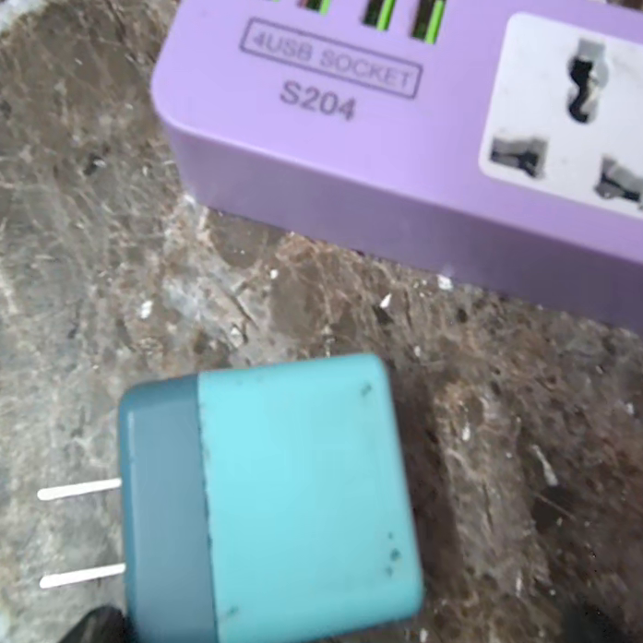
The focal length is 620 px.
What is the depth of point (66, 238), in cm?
13.4
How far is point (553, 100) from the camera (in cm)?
11.3
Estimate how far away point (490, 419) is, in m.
0.13
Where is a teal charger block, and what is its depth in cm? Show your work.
Position in the image: (267, 509)
Edge pixels: (124, 529), (407, 490)
Span in the image = √((407 − 124)² + (529 − 490)²) = 286 px
Physical span ≈ 4.5 cm
Distance = focal length × physical span ÷ span in the image = 620 × 4.5 ÷ 286 = 9.8 cm
